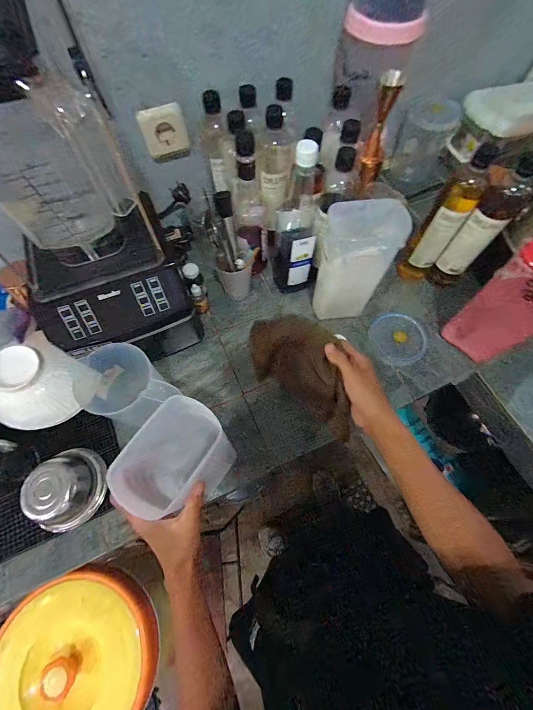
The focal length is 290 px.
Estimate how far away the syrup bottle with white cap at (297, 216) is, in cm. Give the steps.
Edges: (302, 139), (291, 292)
True size ≈ 28.8 cm
Size in pixels = √((302 - 291)² + (292 - 139)²) = 153 px
Depth = focal length · true size / size in pixels = 290 · 28.8 / 153 = 54.6 cm
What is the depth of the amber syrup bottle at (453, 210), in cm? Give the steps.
Edges: (493, 143), (403, 278)
True size ≈ 31.8 cm
Size in pixels = √((493 - 403)² + (278 - 143)²) = 162 px
Depth = focal length · true size / size in pixels = 290 · 31.8 / 162 = 56.9 cm
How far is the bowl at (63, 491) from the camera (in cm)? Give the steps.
Edges: (20, 491), (107, 491)
True size ≈ 14.4 cm
Size in pixels = 107 - 20 = 87 px
Depth = focal length · true size / size in pixels = 290 · 14.4 / 87 = 48.0 cm
